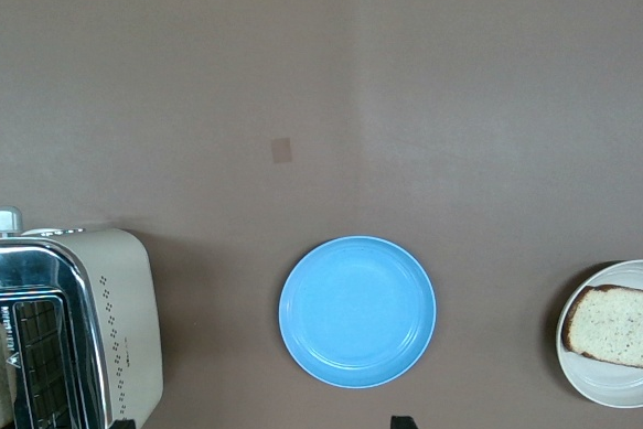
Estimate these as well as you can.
> Should a centred tool travel away from or towards the right side of the frame to grab the toaster?
[A] towards
[B] away from
B
> Sharing only one half of the picture, left or right, which half would mostly leave out the toaster?
[A] left
[B] right
B
